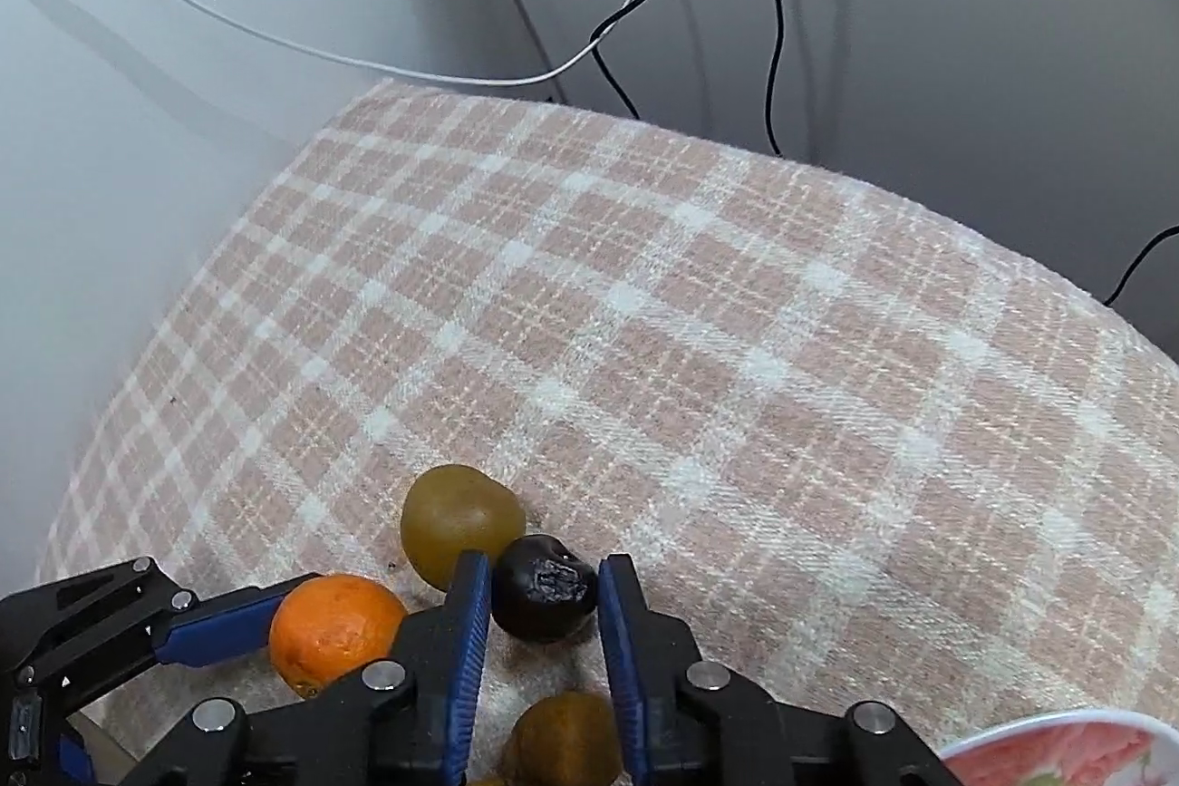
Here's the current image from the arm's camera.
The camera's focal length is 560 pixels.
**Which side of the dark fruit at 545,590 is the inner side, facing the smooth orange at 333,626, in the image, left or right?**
left

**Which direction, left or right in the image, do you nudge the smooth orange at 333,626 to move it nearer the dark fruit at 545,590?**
right

